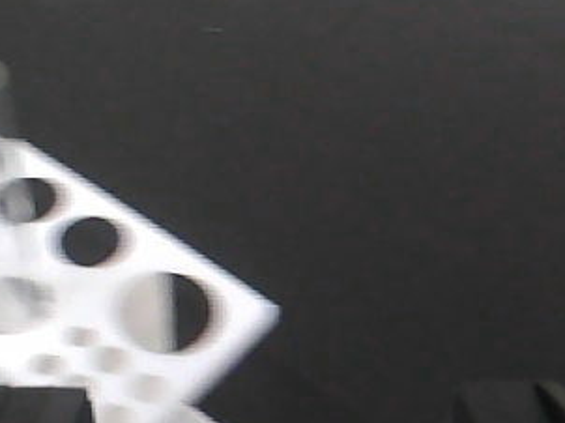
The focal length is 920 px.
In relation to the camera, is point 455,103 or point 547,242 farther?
point 455,103

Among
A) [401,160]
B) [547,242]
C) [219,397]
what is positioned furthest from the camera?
[401,160]

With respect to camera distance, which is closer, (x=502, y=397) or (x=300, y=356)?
(x=502, y=397)

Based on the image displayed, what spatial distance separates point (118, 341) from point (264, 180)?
0.21 meters

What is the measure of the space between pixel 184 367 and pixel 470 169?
0.869 ft

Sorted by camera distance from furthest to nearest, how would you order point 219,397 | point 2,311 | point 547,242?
point 547,242 → point 219,397 → point 2,311

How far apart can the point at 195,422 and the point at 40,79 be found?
252 mm

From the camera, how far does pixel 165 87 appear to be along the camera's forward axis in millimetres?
519

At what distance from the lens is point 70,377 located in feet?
0.86

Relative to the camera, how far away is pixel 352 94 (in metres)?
0.53

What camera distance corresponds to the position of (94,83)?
0.51 m

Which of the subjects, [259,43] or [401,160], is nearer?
[401,160]

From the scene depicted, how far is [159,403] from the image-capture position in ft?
0.85

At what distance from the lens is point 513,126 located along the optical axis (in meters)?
0.52

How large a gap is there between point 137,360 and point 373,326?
16.0 cm

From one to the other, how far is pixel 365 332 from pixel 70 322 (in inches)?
6.41

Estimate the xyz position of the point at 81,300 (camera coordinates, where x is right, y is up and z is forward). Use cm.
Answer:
(-6.1, -2.7, 28.1)

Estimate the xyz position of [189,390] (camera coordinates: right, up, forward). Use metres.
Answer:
(-0.026, -0.051, 0.264)

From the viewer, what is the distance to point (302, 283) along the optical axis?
41.9cm

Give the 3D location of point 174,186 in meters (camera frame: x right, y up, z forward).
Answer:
(-0.054, 0.013, 0.460)

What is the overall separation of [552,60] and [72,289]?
1.275 ft

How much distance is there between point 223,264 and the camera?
16.65 inches

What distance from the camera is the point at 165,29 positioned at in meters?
0.56
